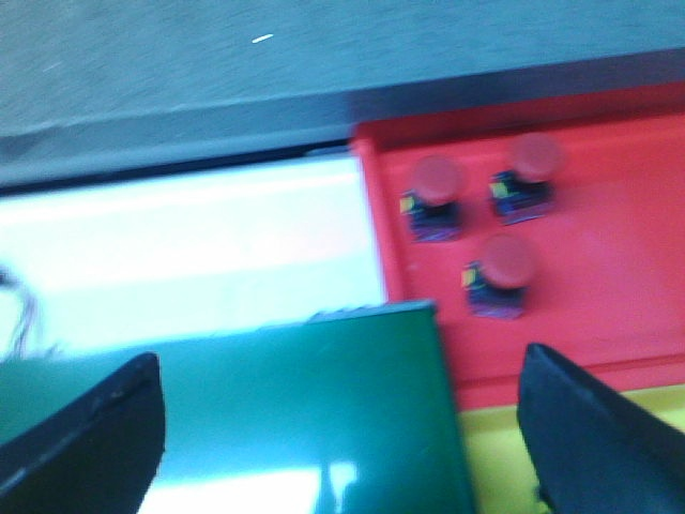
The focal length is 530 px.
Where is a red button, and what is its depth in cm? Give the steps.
Pixel: (439, 179)
Endpoints: (415, 165), (460, 195)
Span in the image = √((460 − 415)² + (195 − 165)²) = 54 px
True span ≈ 3.7 cm
Depth = focal length × true span ÷ span in the image = 530 × 3.7 ÷ 54 = 36.3 cm
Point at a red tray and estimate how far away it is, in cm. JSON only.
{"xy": [605, 302], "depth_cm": 39.3}
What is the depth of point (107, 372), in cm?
32.5
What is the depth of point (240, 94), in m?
0.385
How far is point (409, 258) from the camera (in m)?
0.419
